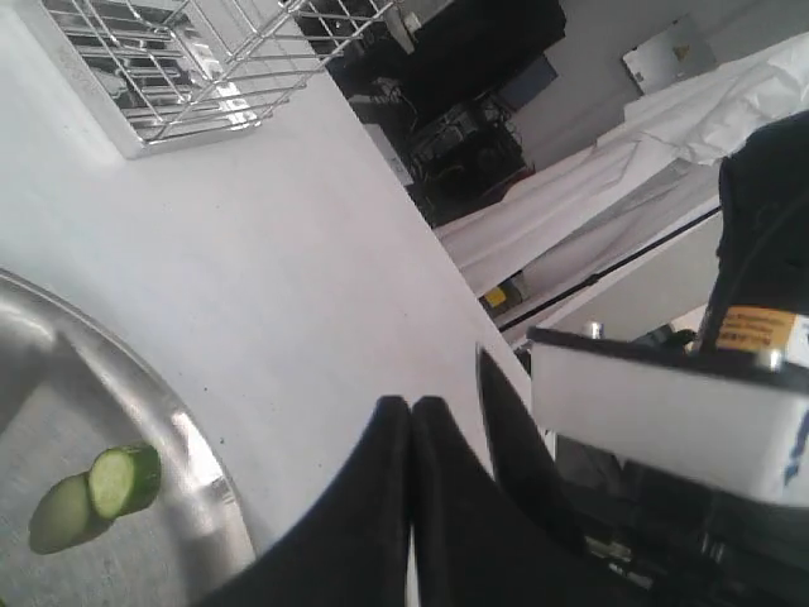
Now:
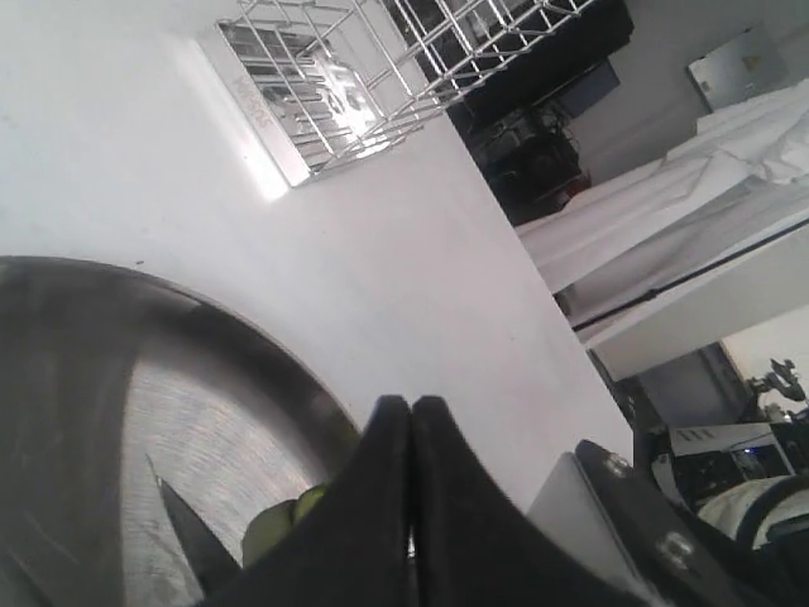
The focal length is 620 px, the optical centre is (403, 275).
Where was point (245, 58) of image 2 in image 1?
[67, 28]
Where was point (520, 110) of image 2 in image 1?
[461, 105]
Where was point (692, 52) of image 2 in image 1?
[625, 44]
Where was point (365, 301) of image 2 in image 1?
[213, 273]
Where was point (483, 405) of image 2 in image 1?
[357, 376]
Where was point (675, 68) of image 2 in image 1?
[610, 60]
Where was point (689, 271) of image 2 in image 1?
[627, 254]
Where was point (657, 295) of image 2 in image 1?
[599, 279]
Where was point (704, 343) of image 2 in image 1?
[653, 327]
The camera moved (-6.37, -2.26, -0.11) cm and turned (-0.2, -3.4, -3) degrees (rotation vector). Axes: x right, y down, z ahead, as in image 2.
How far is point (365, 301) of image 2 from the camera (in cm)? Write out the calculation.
Match in image 1: (213, 273)
Lens distortion: small
Corrected for the turn = (213, 273) rotated by (0.2, 3.4, 3) degrees = (253, 262)
Parallax in x = 253 − 365 = -112 px
Pixels from centre = 253 − 403 = -150 px
Depth = (focal length × move right − pixels from centre × move ahead) ÷ parallax = (620 × (-6.37) − (-150) × (-0.11)) ÷ (-112) = (-3949.4 − 16.5) ÷ (-112) = -3965.9 ÷ (-112) = 35.4 cm
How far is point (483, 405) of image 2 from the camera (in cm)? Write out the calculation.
Match in image 1: (357, 376)
Lens distortion: small
Corrected for the turn = (357, 376) rotated by (0.2, 3.4, 3) degrees = (389, 372)
Parallax in x = 389 − 483 = -94 px
Pixels from centre = 389 − 403 = -14 px
Depth = (focal length × move right − pixels from centre × move ahead) ÷ parallax = (620 × (-6.37) − (-14) × (-0.11)) ÷ (-94) = (-3949.4 − 1.54) ÷ (-94) = -3950.94 ÷ (-94) = 42.0 cm
